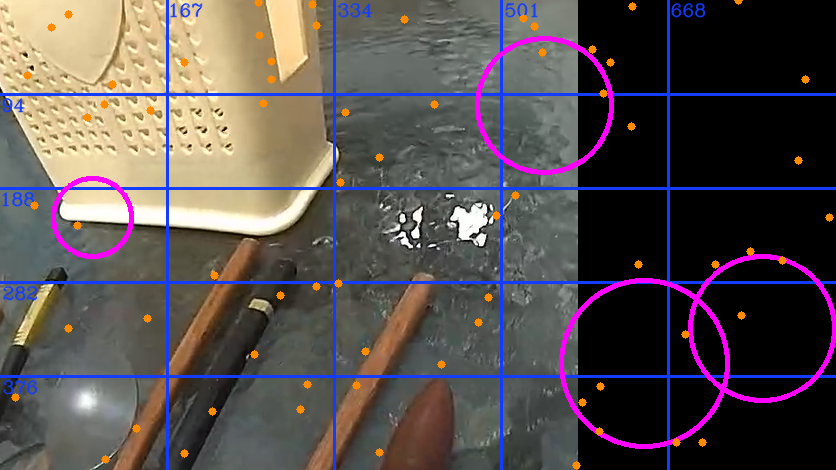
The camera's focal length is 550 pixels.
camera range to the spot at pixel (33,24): 18.4 cm
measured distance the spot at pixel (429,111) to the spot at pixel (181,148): 13.1 cm
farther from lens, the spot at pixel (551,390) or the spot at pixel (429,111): the spot at pixel (429,111)
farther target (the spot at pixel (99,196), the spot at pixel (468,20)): the spot at pixel (468,20)
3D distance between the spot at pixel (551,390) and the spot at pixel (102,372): 13.9 cm
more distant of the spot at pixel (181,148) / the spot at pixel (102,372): the spot at pixel (181,148)
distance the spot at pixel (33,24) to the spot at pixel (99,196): 9.0 cm
